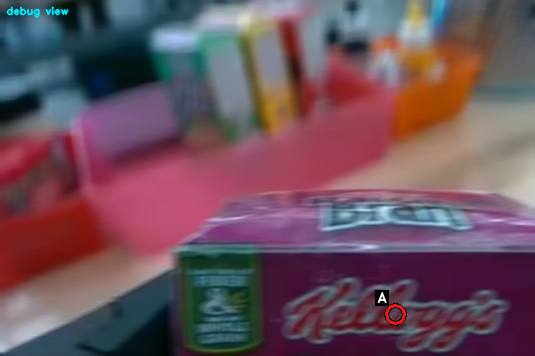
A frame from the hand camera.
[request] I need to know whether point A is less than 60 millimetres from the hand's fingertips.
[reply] Yep
